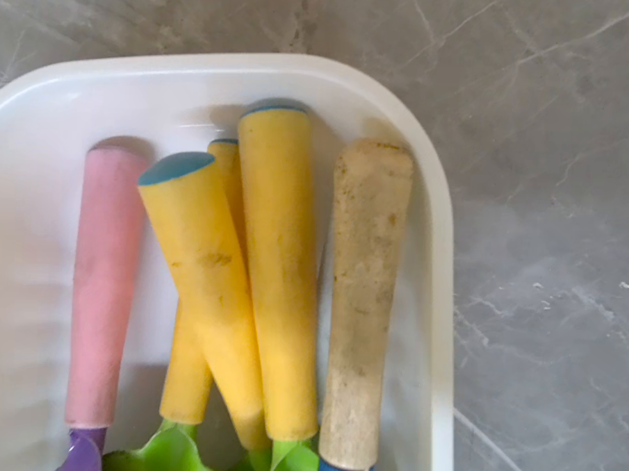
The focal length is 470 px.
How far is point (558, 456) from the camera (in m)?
0.186
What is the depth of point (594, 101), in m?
0.193
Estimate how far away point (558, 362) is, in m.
0.188
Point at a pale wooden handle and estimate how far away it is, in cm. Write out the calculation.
Location: (372, 174)
Endpoints: (336, 467), (378, 141)
Span in the image = sqrt((378 - 336)**2 + (467 - 141)**2) = 329 px
True span ~ 8.8 cm
Depth = focal length * true span / span in the image = 470 * 8.8 / 329 = 12.6 cm
